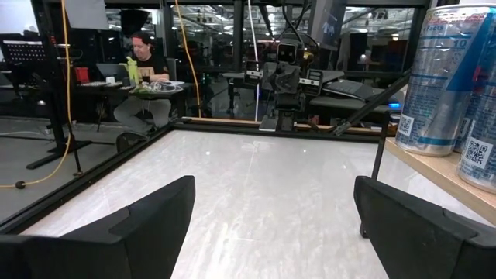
Input: Which way is the can seen at x=457, y=32, left or right of the gripper jaws? Answer in a sentence.
Output: To reach the can seen at x=457, y=32, the hand has to go right.
Input: Along the tool's pointing axis, how far past the tip is the can seen at x=457, y=32? Answer in a sentence.
Output: Counting only the direction the gripper points, the can seen at x=457, y=32 is ahead of the jaw tips by 134 mm.
Input: To aim straight at the can seen at x=457, y=32, how far up or down in the tool frame should the gripper travel? Answer in a sentence.
Output: Relative to where the jaws point in the wrist view, the can seen at x=457, y=32 is 71 mm up.
